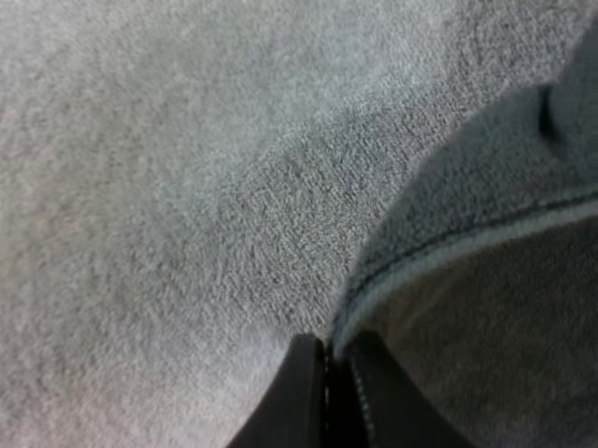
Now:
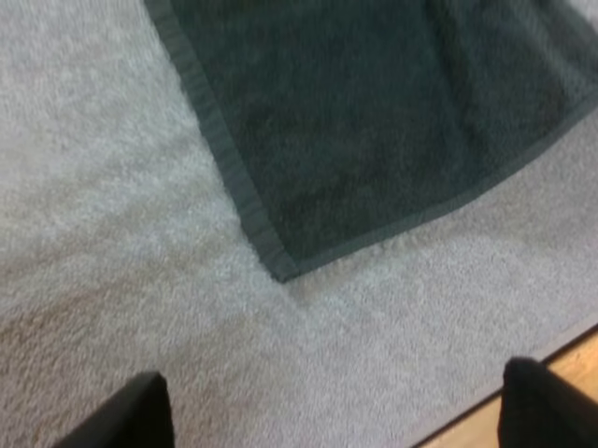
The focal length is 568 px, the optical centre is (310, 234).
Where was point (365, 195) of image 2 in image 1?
out of view
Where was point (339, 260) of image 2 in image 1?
out of view
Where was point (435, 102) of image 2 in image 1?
out of view
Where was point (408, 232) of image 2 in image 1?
out of view
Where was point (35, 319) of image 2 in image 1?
out of view
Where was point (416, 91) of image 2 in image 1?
out of view
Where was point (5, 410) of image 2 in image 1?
out of view
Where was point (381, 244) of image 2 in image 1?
out of view
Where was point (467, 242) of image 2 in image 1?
out of view
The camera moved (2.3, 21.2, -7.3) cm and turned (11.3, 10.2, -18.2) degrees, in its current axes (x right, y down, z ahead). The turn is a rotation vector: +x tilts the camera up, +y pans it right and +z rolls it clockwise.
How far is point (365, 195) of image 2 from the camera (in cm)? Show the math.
In image 1: out of view, so can't triangulate
Depth by eye ≈ 33.0 cm
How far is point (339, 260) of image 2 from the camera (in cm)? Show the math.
In image 1: out of view, so can't triangulate
Depth by eye ≈ 32.4 cm
